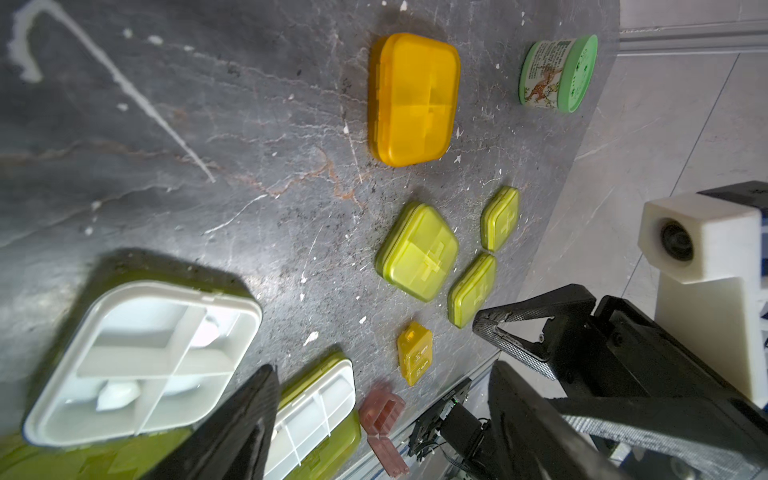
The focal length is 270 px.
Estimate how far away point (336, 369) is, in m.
0.211
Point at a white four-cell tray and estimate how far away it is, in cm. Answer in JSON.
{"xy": [161, 339], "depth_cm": 11.4}
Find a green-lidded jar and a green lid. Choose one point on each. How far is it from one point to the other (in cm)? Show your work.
Green-lidded jar: pixel (558, 67), depth: about 26.3 cm
Green lid: pixel (420, 249), depth: about 22.2 cm
Offset across the image: about 21.7 cm
Depth offset = 26.3 - 22.2 = 4.1 cm
Distance = sqrt(offset across the image^2 + depth offset^2) = sqrt(21.7^2 + 4.1^2) = 22.1 cm
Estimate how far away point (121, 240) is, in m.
0.105
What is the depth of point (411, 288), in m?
0.235
